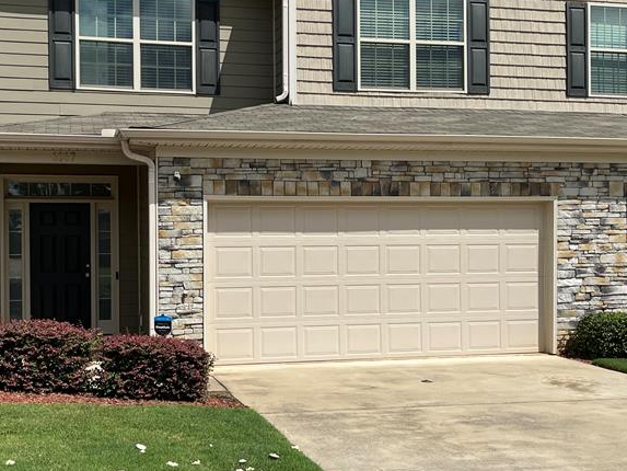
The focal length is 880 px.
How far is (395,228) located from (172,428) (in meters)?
5.62

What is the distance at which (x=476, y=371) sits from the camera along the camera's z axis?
1124cm

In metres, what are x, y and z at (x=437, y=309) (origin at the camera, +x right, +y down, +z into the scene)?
(1.73, 1.03, 12.38)

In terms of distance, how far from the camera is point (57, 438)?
266 inches

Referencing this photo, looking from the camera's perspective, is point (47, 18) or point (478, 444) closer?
point (478, 444)

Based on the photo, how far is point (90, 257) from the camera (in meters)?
14.0

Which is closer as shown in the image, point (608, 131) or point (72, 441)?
point (72, 441)

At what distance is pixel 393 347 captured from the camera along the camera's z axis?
1223 centimetres

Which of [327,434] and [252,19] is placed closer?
[327,434]

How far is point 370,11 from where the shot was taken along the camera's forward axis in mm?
13396

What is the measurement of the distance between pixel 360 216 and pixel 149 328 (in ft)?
10.7

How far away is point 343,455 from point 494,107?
8.12 m

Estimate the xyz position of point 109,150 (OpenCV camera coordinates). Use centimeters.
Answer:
(-270, -112, 1163)

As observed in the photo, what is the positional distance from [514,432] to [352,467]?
1.96 metres

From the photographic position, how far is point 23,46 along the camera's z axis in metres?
13.2

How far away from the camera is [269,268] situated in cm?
1175

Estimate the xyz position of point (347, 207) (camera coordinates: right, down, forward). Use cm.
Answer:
(46, -38, 1201)

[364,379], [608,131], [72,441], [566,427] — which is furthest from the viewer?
[608,131]

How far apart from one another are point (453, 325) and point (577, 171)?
9.20 feet

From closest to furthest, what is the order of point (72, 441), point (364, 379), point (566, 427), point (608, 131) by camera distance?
point (72, 441) → point (566, 427) → point (364, 379) → point (608, 131)

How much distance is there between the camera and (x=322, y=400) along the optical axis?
9296mm

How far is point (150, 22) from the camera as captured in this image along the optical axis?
45.0 ft

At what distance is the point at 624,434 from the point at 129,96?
888cm
